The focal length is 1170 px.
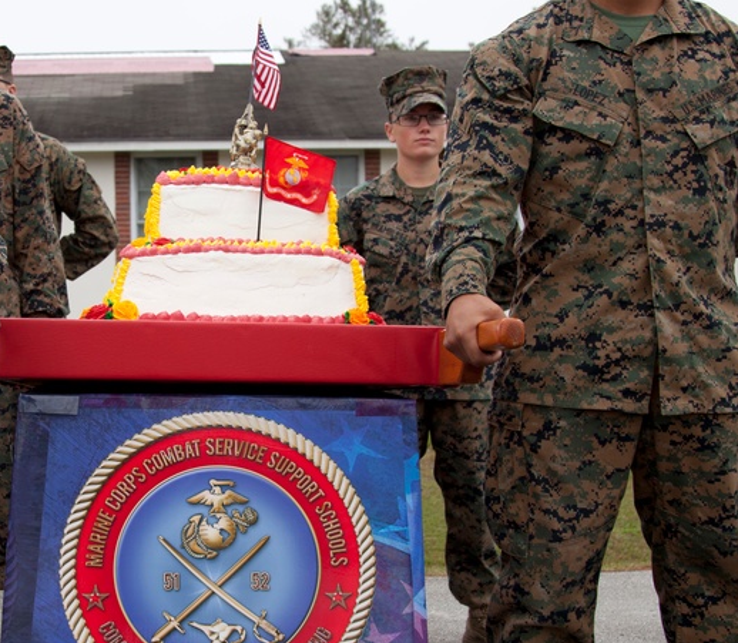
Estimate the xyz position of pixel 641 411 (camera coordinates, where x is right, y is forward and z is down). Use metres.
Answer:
(0.62, 2.76, 0.21)

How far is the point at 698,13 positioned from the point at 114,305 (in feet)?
5.69

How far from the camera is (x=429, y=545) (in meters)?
7.04

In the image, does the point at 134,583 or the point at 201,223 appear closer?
the point at 134,583

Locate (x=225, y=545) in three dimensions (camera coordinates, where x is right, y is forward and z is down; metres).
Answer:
(-0.32, 2.60, 0.51)

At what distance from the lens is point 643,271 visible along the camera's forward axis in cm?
279

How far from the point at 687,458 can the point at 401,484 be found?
2.19 ft

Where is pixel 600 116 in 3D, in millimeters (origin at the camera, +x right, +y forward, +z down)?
(535, 2812, -477)

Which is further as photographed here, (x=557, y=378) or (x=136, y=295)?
(x=136, y=295)

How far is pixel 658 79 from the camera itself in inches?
111

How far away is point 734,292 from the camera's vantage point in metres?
2.93

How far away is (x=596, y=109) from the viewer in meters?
2.82

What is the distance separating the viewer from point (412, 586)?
265 cm

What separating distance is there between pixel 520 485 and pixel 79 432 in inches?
41.4

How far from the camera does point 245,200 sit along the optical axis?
427 centimetres

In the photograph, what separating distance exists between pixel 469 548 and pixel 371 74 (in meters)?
14.2

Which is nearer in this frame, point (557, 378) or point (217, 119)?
point (557, 378)

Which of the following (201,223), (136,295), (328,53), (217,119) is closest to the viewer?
(136,295)

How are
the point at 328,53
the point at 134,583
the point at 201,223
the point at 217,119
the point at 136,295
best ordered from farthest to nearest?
1. the point at 328,53
2. the point at 217,119
3. the point at 201,223
4. the point at 136,295
5. the point at 134,583

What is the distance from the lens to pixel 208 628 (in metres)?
2.59

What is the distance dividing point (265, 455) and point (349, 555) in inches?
11.7

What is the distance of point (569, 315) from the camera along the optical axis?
2.81 meters

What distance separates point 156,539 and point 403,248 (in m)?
2.26
